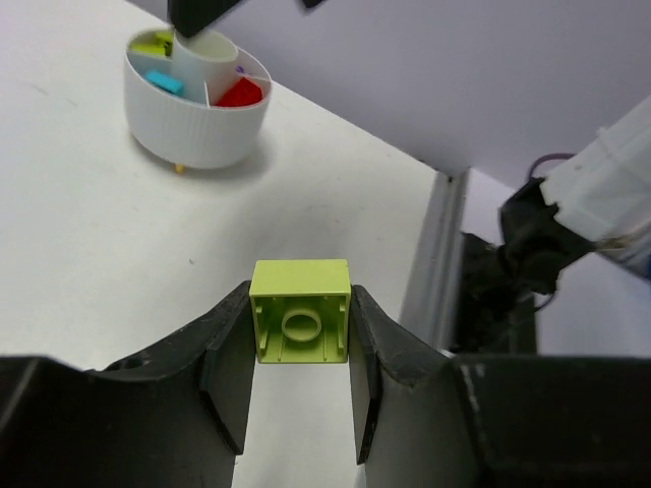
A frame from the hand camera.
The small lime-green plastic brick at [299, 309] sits 2.2 cm from the gripper's fingertips.
